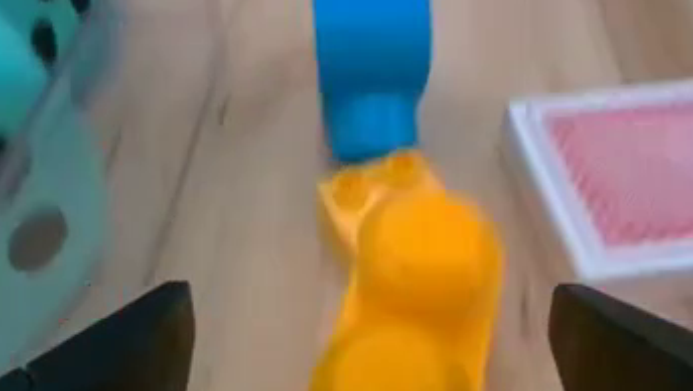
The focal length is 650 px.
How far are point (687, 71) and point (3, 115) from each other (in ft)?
0.736

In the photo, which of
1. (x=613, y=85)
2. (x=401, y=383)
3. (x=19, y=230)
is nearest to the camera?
(x=401, y=383)

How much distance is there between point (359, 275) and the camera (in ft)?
0.422

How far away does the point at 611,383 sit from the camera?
0.293 feet

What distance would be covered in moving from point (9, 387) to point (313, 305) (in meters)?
0.118

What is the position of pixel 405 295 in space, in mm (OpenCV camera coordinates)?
(11, 18, 121)

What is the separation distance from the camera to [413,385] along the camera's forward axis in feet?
0.355

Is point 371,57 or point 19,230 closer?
point 19,230

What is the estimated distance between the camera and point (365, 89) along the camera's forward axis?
0.185m

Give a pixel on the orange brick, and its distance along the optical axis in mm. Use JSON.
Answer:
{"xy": [399, 349], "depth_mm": 112}

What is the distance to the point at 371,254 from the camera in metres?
0.126

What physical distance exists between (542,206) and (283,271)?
0.075 m

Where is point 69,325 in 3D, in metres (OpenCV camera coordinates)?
(-0.078, 0.037, 0.179)

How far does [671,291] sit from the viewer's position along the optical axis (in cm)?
17.1

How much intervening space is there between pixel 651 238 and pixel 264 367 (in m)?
0.105

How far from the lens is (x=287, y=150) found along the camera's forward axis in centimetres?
22.3

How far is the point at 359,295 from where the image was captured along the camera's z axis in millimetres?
129

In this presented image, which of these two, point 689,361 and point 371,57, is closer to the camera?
point 689,361
